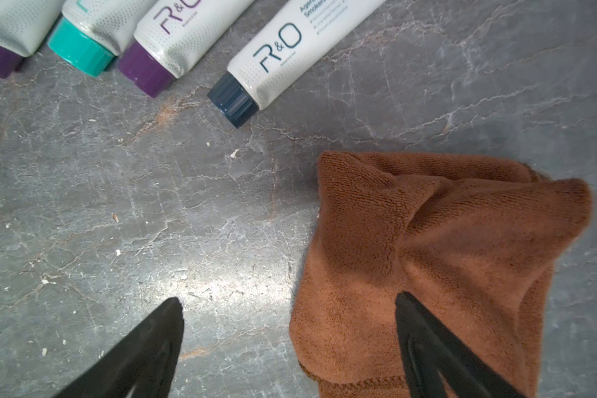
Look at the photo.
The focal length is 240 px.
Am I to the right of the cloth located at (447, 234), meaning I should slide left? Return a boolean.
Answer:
False
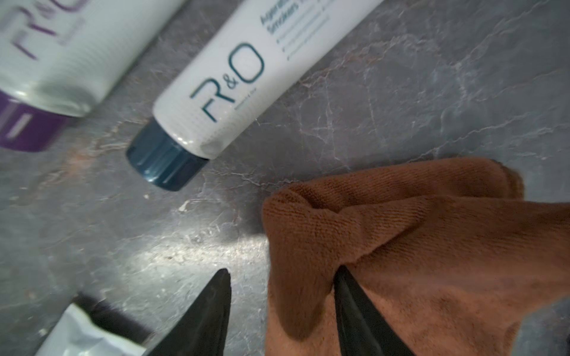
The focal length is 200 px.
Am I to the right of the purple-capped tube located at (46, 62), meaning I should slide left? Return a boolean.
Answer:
True
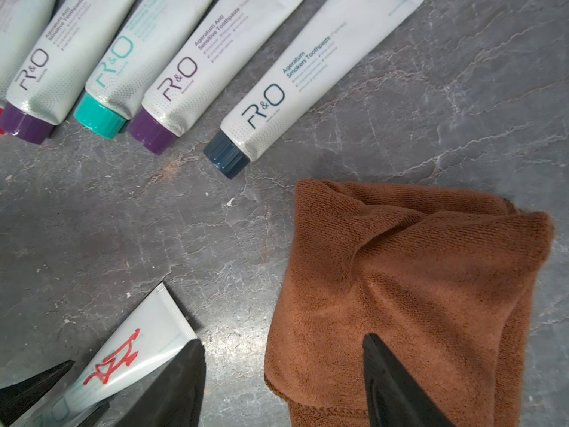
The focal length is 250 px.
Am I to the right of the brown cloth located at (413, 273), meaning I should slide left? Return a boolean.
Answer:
False
